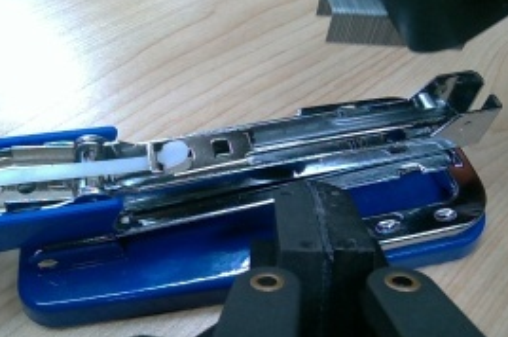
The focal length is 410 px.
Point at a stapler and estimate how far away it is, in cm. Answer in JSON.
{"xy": [131, 218], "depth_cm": 10.1}
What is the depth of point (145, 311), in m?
0.107
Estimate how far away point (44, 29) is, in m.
0.178
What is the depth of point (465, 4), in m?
0.083
